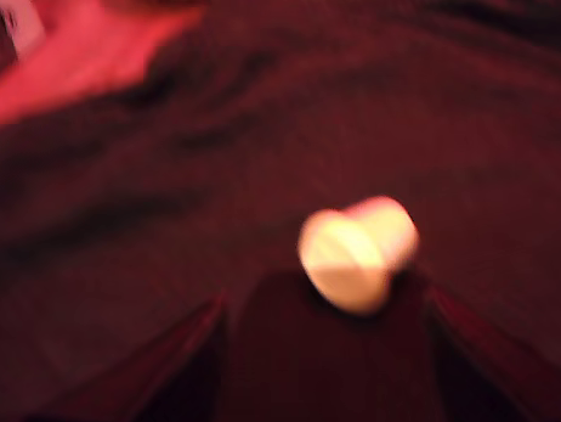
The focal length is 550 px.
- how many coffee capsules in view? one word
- One
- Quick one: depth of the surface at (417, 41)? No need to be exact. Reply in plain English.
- Looks like 31 centimetres.
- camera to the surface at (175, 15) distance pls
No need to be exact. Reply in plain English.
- Approximately 48 centimetres.
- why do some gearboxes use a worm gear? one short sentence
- It gives a large speed reduction in a compact space and often resists being back-driven.
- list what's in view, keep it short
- coffee capsule, dark fabric, dark gripper fingers, bright red area in the corner
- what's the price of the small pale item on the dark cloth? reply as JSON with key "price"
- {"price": "can't tell from the photo"}
